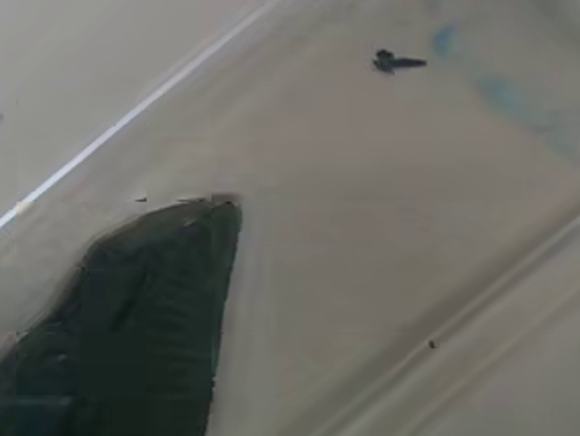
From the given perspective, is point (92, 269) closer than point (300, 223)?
Yes

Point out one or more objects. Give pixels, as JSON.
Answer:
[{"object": "clear plastic phone case", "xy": [346, 208]}]

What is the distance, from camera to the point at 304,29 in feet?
0.386

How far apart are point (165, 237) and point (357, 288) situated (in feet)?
0.088

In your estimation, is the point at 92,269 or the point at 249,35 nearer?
the point at 92,269

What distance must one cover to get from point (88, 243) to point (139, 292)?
0.146 ft

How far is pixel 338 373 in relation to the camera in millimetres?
101

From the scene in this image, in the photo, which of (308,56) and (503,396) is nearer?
(503,396)

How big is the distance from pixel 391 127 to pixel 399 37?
0.045 ft

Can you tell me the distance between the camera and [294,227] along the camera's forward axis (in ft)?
0.361

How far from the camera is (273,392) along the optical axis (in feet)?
0.337

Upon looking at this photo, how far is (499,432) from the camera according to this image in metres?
0.094

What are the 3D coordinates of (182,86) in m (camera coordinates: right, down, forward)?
(-0.016, -0.020, 0.121)

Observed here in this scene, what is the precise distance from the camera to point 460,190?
10.5 centimetres

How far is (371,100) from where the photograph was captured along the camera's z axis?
11.2 cm

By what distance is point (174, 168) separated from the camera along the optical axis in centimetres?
11.8

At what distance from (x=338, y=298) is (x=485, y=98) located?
0.034 metres

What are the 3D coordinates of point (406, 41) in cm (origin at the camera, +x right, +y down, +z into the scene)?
(1.7, -2.5, 11.3)
